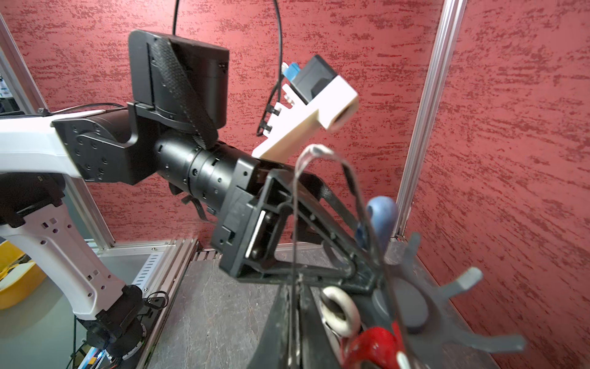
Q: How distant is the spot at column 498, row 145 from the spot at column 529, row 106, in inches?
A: About 3.1 inches apart.
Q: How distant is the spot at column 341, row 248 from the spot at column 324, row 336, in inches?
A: About 2.1 inches apart.
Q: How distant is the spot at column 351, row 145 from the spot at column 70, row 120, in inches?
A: About 22.9 inches apart.
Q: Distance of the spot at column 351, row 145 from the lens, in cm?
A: 62.5 centimetres, roughly.
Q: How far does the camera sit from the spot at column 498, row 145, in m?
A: Around 0.410 metres.
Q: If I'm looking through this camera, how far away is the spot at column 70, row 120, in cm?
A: That's 17.7 centimetres.
